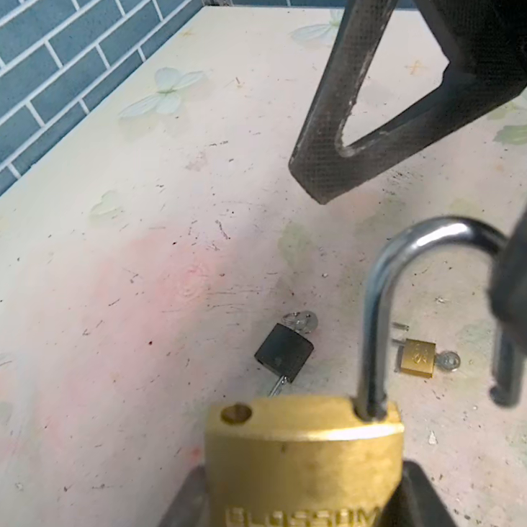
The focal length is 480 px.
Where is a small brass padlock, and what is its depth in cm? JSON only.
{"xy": [303, 469], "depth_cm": 8.3}
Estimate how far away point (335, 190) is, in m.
0.14
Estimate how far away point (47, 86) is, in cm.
61.6
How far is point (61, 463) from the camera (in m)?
0.33
